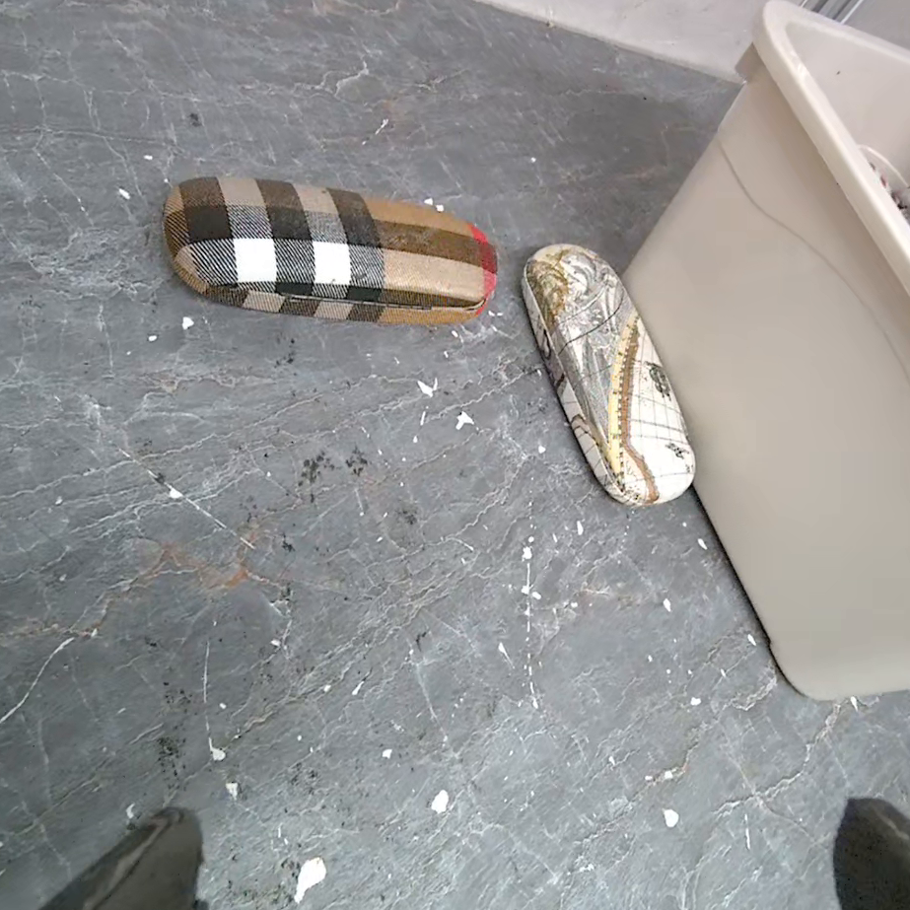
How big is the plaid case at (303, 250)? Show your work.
True size: about 15.3 cm
Opposite edges: (165, 233), (495, 274)
Size in pixels = sqrt((495 - 165)^2 + (274 - 233)^2) = 333 px
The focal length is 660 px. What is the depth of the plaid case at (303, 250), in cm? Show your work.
Depth = focal length * true size / size in pixels = 660 * 15.3 / 333 = 30.3 cm
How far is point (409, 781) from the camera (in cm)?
25.6
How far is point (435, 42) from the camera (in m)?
0.471
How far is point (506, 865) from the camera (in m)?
0.260
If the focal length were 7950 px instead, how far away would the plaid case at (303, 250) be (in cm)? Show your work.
Depth = focal length * true size / size in pixels = 7950 * 15.3 / 333 = 365.3 cm
